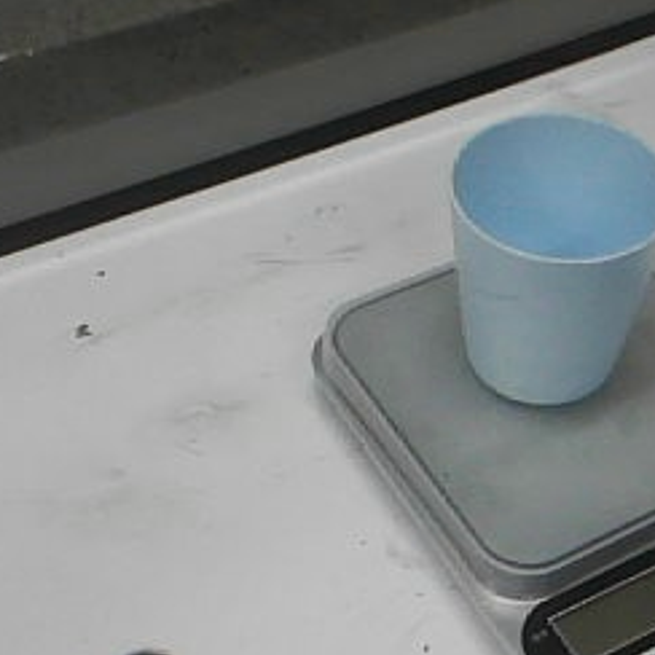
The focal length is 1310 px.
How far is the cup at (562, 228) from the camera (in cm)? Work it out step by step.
Physical span ≈ 10.1 cm
Opposite edges: (562, 114), (562, 404)
Span in pixels = 404 - 114 = 290 px
Depth = focal length · physical span / span in pixels = 1310 · 10.1 / 290 = 45.6 cm
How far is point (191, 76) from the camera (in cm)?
56.2
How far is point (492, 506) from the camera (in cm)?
45.2
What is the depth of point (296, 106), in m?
0.616
